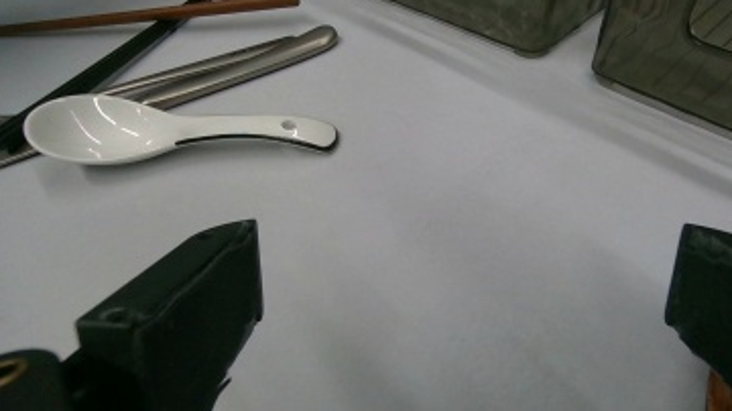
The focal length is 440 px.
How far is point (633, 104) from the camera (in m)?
0.193
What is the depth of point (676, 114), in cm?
18.6
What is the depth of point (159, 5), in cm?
30.9
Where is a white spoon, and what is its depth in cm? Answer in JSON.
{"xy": [141, 129], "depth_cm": 19.7}
